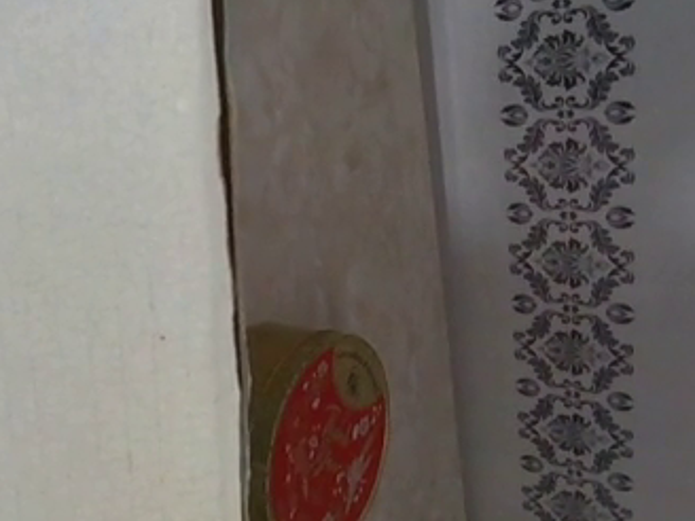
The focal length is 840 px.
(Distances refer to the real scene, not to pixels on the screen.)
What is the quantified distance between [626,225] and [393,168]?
0.447 feet

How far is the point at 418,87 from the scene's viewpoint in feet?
1.568

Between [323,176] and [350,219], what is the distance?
0.117 ft

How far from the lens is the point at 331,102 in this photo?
399 mm

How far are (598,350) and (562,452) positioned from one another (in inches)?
3.24

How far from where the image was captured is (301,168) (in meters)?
0.382

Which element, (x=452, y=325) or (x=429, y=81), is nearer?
(x=429, y=81)

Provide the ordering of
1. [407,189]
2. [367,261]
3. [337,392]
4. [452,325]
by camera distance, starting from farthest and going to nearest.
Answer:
[452,325] → [407,189] → [367,261] → [337,392]

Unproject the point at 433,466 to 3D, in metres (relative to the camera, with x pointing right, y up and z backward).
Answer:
(0.053, -0.132, -0.545)

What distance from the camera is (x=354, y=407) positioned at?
36.3 centimetres

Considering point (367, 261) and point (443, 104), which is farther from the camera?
point (443, 104)

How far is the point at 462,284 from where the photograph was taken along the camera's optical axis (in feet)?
1.798

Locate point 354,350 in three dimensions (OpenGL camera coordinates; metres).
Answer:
(0.002, -0.038, -0.358)

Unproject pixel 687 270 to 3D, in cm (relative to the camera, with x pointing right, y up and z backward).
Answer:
(18.3, -0.5, -48.3)

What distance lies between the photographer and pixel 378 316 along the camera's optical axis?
45.9 cm

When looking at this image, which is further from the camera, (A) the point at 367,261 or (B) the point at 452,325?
(B) the point at 452,325

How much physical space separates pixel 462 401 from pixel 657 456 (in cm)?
12.3

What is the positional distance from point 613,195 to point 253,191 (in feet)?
0.749

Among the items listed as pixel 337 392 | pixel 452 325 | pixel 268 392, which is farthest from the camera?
pixel 452 325

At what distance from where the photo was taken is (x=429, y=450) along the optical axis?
21.08 inches

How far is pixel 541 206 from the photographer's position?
0.507m

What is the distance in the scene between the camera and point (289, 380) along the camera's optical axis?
0.319 metres
